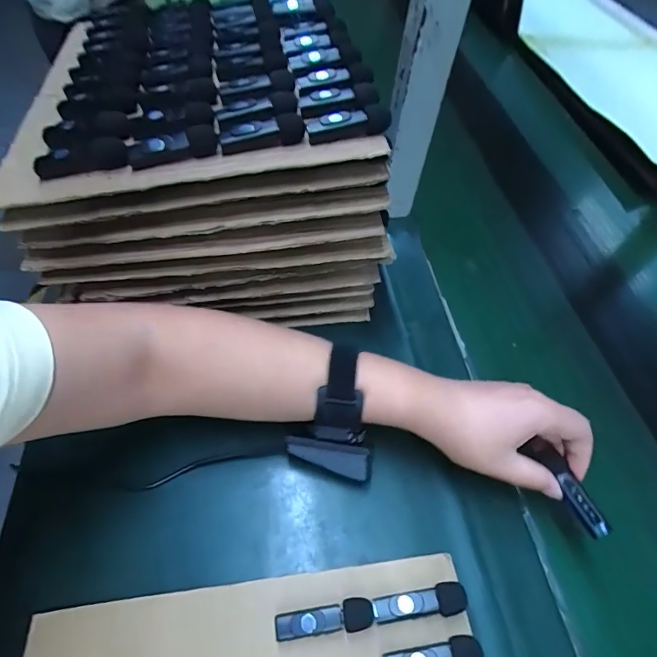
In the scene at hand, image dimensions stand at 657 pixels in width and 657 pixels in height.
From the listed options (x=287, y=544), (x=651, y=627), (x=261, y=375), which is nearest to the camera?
(x=261, y=375)

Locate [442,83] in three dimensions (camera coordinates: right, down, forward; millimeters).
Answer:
(109, -232, 395)

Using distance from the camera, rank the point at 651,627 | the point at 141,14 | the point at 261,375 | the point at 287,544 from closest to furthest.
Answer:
the point at 261,375
the point at 287,544
the point at 651,627
the point at 141,14

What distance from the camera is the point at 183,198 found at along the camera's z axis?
0.313 m

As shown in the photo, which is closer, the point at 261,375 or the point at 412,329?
the point at 261,375

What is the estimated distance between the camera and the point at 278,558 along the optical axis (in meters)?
0.314

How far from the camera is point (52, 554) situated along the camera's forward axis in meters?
0.306

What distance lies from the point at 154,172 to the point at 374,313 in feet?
0.791

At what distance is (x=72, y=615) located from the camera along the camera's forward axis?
0.287m

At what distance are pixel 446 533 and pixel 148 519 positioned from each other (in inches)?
9.27

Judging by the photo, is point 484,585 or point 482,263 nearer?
point 484,585

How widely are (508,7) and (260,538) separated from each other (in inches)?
40.13

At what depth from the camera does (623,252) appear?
658 mm

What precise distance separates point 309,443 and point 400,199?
1.045 feet

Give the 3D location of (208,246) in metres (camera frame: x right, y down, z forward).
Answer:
(-0.100, -0.068, 0.345)

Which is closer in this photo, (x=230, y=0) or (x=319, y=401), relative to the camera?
(x=319, y=401)

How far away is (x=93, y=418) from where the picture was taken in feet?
0.911

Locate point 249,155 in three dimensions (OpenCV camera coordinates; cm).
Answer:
(-5.9, -12.9, 31.0)

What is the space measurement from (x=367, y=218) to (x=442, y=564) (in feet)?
0.904

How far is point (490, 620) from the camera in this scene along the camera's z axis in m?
0.299

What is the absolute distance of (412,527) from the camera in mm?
327

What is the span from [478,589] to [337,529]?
0.112 meters

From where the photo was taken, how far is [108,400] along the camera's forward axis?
0.272 meters
